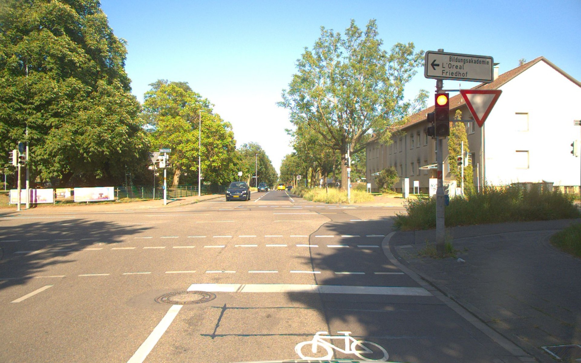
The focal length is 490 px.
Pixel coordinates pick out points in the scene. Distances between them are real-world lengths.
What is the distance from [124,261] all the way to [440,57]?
23.5ft

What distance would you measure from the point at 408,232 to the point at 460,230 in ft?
4.51

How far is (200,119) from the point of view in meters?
51.7

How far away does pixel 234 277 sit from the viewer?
762 cm

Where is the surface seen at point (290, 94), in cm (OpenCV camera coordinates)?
(-42, -634, 3850)

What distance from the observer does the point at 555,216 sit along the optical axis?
14271mm

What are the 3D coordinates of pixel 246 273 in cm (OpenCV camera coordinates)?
(-80, 147, 796)

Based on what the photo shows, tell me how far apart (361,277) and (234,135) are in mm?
50116

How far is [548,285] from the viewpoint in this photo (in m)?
6.78

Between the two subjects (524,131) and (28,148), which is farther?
(524,131)

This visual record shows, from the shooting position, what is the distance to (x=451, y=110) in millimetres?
42340

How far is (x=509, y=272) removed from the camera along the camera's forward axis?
25.4ft

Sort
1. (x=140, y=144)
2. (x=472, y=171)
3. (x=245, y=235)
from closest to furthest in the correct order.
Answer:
(x=245, y=235)
(x=140, y=144)
(x=472, y=171)

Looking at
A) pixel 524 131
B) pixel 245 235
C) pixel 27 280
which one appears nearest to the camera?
pixel 27 280

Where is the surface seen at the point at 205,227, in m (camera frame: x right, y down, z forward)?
(-2.94, 1.52, 15.90)

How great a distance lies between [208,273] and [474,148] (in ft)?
113

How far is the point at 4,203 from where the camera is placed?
3067 cm

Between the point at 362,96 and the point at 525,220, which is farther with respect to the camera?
the point at 362,96

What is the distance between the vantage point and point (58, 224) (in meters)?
18.4

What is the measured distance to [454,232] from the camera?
12.4m

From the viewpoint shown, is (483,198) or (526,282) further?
(483,198)

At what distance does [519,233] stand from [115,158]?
25.9 metres

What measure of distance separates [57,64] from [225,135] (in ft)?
79.2
